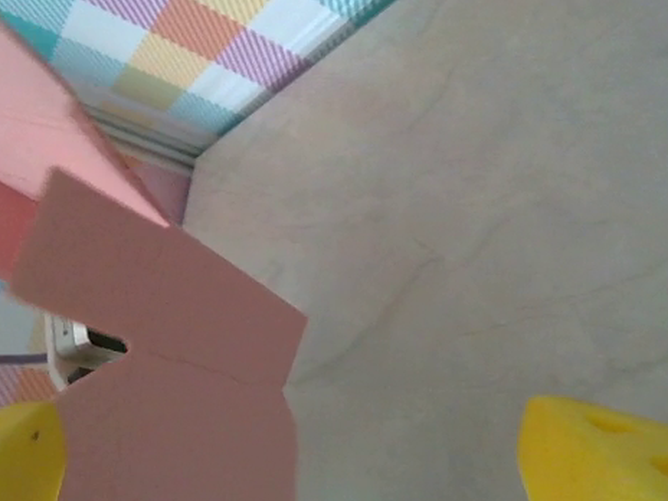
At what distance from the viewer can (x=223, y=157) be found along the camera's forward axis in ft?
2.588

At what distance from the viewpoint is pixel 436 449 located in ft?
1.155

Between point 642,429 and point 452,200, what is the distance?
32.3 centimetres

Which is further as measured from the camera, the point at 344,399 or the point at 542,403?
the point at 344,399

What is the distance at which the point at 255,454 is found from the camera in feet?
0.798

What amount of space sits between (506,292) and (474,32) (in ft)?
0.672

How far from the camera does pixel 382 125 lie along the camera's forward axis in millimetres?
491

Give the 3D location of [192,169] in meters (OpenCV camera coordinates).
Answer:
(-0.240, -0.138, 0.935)

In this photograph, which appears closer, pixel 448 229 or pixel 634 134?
pixel 634 134

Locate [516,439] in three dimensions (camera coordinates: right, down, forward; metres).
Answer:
(0.095, 0.099, 0.312)

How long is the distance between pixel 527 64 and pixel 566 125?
6.2 cm

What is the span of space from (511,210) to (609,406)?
12.4 cm

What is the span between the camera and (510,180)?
0.361m

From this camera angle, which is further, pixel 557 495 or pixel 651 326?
pixel 651 326

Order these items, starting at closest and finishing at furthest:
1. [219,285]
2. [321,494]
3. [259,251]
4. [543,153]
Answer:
1. [219,285]
2. [543,153]
3. [321,494]
4. [259,251]

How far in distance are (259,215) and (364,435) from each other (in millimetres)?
306

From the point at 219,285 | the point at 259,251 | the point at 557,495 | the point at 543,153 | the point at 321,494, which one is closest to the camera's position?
the point at 557,495

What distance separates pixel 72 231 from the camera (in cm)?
14.3

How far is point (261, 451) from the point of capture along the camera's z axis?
249mm

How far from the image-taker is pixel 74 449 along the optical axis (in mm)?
148

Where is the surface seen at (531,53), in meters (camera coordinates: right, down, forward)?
(0.129, -0.129, 0.374)

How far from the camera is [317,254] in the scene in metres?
0.518

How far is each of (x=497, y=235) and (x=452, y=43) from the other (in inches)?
6.80
